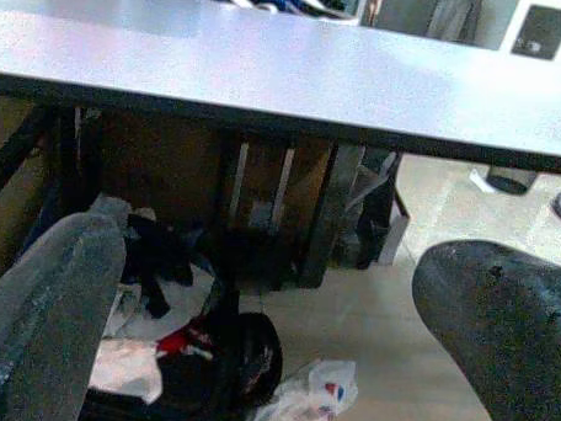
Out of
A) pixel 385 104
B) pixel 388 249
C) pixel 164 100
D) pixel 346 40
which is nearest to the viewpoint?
pixel 164 100

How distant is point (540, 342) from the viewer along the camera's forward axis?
7.2 cm

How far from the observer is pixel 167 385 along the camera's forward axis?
81.3 centimetres

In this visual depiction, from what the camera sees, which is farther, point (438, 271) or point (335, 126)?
point (335, 126)

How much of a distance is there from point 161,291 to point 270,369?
0.889ft

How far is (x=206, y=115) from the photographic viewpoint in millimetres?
448

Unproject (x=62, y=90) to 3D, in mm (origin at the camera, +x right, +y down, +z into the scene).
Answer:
(-188, -104, 418)

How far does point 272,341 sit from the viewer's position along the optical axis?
1.045m

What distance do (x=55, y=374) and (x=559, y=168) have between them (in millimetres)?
556

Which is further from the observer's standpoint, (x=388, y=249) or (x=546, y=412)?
(x=388, y=249)

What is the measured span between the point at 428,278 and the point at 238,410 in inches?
33.82

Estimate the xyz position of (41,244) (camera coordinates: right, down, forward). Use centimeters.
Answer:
(-4.0, 0.6, 8.1)

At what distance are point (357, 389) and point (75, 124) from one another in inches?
34.46

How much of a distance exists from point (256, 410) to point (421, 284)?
2.976 ft

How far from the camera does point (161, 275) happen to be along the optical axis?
3.092ft

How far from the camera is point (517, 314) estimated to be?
0.077 meters

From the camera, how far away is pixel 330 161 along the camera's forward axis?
1.246 m

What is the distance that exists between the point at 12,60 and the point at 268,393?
0.732m

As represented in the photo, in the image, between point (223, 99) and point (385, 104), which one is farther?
point (385, 104)

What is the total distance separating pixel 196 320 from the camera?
3.140 ft

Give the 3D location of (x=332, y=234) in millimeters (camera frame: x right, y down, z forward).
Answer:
(135, 64, 1332)

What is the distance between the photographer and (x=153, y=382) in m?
0.750

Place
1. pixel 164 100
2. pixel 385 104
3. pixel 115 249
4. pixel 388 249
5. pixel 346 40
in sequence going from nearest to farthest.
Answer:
pixel 115 249 → pixel 164 100 → pixel 385 104 → pixel 346 40 → pixel 388 249
